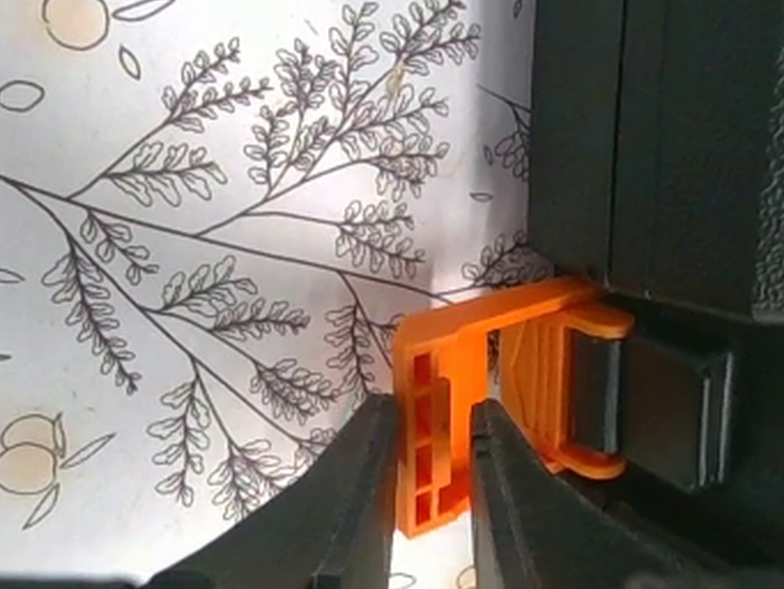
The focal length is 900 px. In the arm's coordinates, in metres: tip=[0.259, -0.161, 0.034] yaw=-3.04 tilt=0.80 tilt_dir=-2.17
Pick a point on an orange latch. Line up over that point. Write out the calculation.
Orange latch: pixel (440, 348)
Spot straight below the gripper: (427, 413)
Gap right in the image: about 0.002 m
Gap up in the image: about 0.012 m
Image right, in the arm's axes = (cos(yaw), sin(yaw)) = (cos(-3.04), sin(-3.04)) = (-0.995, -0.101)
Image up, in the arm's axes = (-sin(yaw), cos(yaw)) = (0.101, -0.995)
Move = gap right * image right + gap up * image up = 0.002 * (-0.995, -0.101) + 0.012 * (0.101, -0.995) = (-0.001, -0.012) m
Target = tip + move = (0.259, -0.161) + (-0.001, -0.012) = (0.258, -0.173) m
Distance to move = sqrt((-0.001)^2 + (-0.012)^2) = 0.012 m
Lined up already (within 0.02 m)? 0.012 < 0.02, so yes
